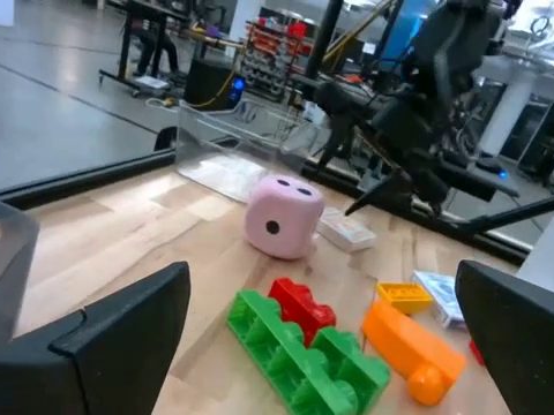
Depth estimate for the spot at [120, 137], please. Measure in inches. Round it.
120
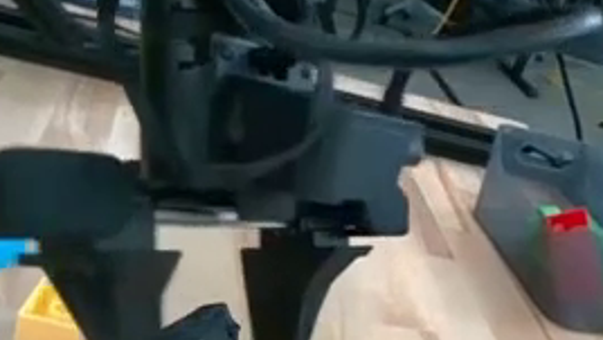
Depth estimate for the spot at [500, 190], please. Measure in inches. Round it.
24
